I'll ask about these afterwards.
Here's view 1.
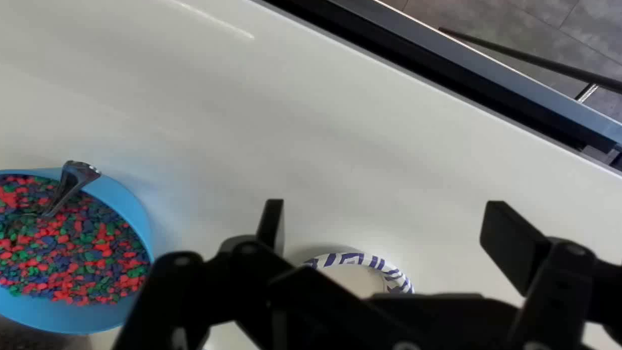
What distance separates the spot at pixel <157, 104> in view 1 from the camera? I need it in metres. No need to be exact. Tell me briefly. 0.32 m from the camera.
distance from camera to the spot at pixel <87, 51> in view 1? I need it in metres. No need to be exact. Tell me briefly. It's roughly 0.30 m from the lens.
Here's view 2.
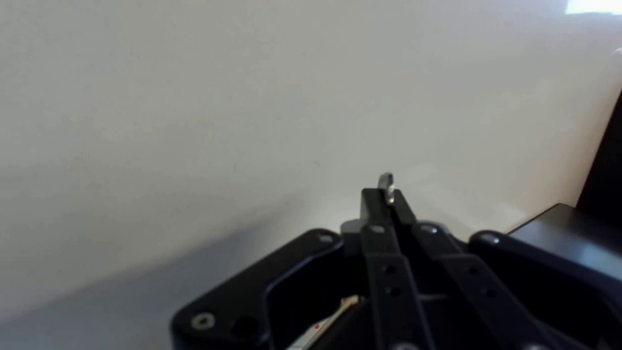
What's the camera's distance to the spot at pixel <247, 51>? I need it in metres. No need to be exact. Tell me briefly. It's 0.19 m away.
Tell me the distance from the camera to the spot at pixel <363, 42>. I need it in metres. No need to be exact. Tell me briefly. About 0.23 m from the camera.
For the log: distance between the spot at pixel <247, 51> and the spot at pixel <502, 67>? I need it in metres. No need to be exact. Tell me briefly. Close to 0.25 m.
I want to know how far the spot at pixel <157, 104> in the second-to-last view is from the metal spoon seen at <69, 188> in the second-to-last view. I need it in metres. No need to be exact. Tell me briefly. 0.10 m
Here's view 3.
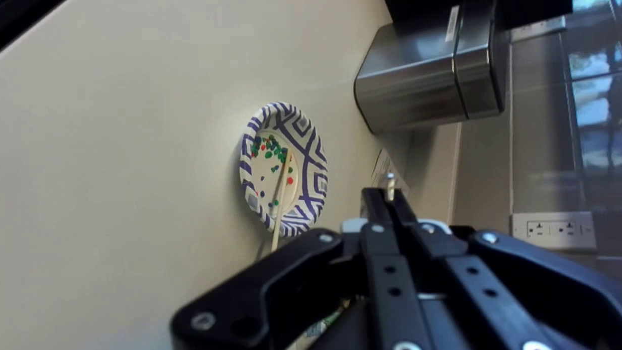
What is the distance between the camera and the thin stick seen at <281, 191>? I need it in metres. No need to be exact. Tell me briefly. It's roughly 0.43 m from the lens.
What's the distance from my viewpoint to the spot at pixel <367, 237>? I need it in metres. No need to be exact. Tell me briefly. 0.12 m, roughly.
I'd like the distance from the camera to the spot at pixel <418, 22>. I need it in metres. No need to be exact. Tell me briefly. 0.67 m from the camera.
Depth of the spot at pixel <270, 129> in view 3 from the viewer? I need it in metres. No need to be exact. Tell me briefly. Estimated at 0.43 m.
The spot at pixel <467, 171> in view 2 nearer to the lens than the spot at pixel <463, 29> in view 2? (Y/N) N.
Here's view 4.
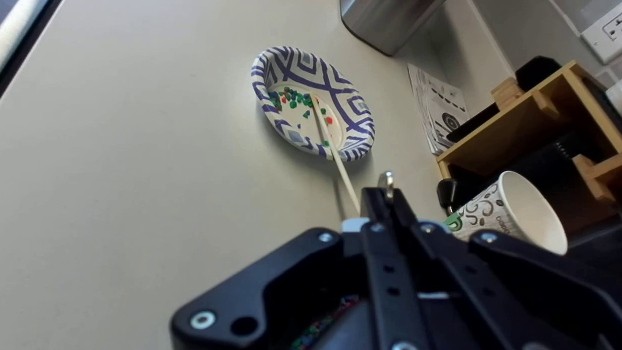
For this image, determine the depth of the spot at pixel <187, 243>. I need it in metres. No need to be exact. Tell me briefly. 0.26 m or so.
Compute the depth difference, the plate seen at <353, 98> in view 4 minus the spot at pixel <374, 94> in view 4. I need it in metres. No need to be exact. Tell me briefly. Estimated -0.10 m.
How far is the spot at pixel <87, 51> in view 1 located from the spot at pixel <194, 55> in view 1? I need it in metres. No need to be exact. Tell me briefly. About 0.09 m.
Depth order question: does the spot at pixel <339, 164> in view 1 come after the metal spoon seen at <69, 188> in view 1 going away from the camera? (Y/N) Y.
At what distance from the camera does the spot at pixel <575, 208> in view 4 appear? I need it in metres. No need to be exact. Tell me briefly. Somewhere near 0.39 m.
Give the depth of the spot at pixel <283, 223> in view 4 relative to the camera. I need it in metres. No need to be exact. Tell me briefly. I'd say 0.32 m.
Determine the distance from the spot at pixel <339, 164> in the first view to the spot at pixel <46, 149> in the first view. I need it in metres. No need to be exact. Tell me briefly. 0.27 m or so.
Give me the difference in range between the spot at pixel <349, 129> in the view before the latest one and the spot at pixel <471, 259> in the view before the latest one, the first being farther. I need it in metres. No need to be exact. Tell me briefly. Roughly 0.50 m.
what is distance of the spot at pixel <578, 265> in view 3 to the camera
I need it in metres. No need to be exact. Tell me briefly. 0.11 m or so.
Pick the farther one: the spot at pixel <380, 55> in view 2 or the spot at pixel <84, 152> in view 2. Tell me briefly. The spot at pixel <380, 55> in view 2 is more distant.
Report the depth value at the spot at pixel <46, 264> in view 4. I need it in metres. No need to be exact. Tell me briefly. The depth is 0.21 m.
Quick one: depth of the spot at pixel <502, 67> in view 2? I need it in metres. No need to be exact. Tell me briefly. About 0.33 m from the camera.
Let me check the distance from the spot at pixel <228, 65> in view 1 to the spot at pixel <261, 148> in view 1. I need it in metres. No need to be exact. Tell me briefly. About 0.08 m apart.
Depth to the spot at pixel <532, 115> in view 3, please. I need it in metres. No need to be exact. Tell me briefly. The depth is 0.74 m.
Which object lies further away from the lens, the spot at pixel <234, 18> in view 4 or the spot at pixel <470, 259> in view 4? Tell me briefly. The spot at pixel <234, 18> in view 4 lies farther out.
